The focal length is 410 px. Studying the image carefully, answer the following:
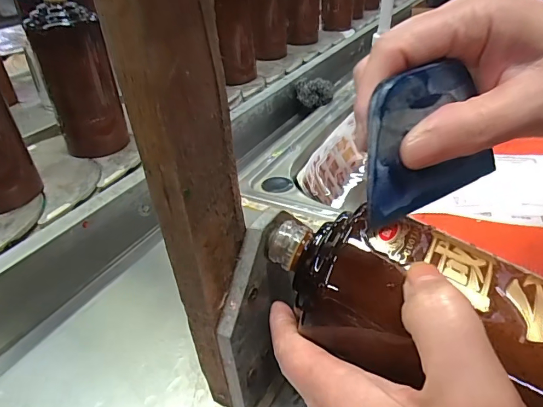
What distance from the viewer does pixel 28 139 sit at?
0.552 m

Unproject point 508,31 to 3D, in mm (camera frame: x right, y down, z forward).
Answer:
(95, -69, 164)

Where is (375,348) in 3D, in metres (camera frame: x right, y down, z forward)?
(0.046, 0.064, 0.179)

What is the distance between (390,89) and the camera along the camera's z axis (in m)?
0.162

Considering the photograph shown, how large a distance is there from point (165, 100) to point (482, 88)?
0.137 meters

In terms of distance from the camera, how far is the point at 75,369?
0.298 metres

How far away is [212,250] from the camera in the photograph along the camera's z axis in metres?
0.192

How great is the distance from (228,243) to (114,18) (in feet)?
0.361

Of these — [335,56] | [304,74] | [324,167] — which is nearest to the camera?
[324,167]

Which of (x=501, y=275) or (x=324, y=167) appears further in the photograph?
(x=324, y=167)

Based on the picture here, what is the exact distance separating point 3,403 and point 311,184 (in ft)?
1.311

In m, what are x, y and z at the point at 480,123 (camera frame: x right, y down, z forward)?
(0.082, -0.032, 0.160)

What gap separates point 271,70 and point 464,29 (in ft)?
2.186

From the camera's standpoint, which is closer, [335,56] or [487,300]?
[487,300]

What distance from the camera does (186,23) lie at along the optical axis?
0.146 metres

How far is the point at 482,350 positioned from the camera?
12.6 centimetres

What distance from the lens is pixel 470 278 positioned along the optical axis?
0.553 ft

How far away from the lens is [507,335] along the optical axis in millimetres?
158

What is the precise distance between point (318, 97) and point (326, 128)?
0.084 m

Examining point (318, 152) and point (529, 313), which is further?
point (318, 152)

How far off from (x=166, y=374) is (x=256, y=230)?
0.498ft

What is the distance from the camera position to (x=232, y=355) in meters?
0.213

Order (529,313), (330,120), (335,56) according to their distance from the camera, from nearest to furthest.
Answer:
1. (529,313)
2. (330,120)
3. (335,56)
